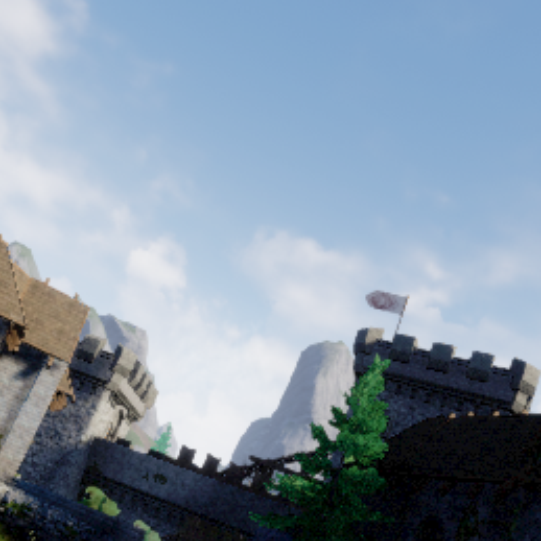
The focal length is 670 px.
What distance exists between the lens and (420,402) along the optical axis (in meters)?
43.7

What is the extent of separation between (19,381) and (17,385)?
0.20m

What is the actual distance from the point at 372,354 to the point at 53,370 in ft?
78.6

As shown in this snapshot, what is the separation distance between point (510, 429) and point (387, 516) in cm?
537

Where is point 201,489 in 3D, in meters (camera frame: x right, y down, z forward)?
(-4.98, 15.81, 45.59)

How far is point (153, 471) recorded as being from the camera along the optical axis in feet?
154

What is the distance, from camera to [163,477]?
4647 centimetres

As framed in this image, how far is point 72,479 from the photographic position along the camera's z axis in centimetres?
4591

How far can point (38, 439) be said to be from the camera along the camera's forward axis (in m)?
47.2

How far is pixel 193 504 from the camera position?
4516cm

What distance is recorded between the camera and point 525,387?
42.1 metres

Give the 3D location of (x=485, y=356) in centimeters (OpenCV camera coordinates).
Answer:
(1367, 584, 4329)

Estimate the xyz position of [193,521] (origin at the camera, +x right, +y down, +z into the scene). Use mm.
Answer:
(-5115, 16557, 41606)

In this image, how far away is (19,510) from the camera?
23764 mm

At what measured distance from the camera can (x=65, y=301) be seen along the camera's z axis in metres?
30.9
